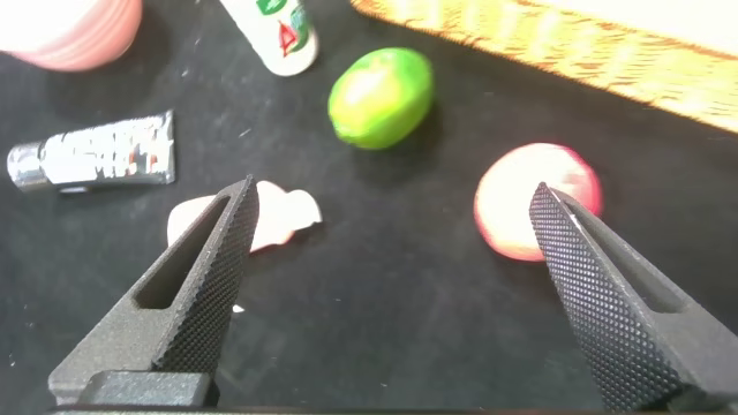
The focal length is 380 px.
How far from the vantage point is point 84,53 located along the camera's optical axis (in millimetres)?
337

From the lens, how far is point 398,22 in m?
0.332

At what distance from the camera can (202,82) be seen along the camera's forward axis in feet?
1.178

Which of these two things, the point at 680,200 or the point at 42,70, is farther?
the point at 42,70

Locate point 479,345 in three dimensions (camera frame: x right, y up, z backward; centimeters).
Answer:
(7.4, -8.8, -24.5)

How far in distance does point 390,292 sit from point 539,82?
0.648 feet

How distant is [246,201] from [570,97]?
26.5 cm

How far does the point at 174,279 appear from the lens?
0.090 meters

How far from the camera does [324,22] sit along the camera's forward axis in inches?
13.73

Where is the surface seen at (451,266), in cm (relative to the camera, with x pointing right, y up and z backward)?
(6.0, -3.9, -26.3)

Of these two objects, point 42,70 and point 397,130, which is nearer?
point 397,130

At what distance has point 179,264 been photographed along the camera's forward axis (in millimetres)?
93

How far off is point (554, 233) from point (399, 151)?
7.79 inches

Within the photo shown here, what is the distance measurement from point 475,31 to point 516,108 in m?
0.070

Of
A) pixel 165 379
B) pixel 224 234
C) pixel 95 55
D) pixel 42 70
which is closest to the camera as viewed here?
pixel 165 379

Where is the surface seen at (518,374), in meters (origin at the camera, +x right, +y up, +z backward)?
(0.096, -0.103, -0.235)

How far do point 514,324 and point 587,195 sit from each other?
0.095 meters

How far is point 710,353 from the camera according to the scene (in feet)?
0.218

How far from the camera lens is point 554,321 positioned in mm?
239

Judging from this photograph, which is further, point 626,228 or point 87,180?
point 87,180

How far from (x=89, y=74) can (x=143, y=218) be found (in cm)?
19.1

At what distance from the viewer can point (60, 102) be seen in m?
0.389

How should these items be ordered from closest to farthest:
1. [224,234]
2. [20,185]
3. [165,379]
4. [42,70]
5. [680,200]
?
[165,379], [224,234], [680,200], [20,185], [42,70]
